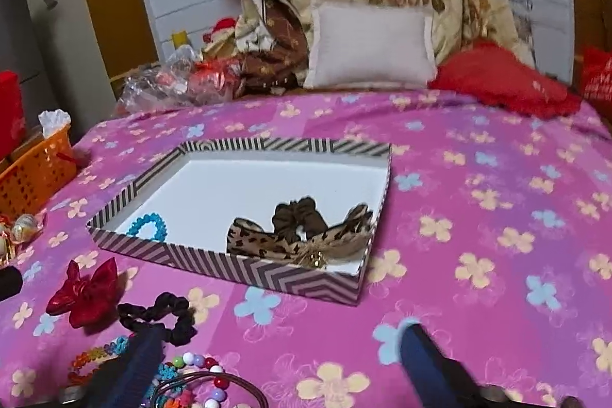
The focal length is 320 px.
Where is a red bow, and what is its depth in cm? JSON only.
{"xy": [88, 297], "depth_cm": 27.3}
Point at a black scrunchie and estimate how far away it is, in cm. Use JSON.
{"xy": [134, 317], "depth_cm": 25.5}
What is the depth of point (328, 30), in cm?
86.8
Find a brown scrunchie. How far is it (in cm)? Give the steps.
Position in the image: (292, 215)
Opposite edges: (273, 226), (320, 214)
Size in the image = √((320 − 273)² + (226 − 214)²) = 49 px
Actual size ≈ 4.6 cm
Depth = focal length × actual size / size in the image = 320 × 4.6 / 49 = 30.0 cm
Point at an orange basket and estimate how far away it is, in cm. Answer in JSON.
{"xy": [22, 190], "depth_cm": 48.5}
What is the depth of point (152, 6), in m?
1.028
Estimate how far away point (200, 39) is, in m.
1.098
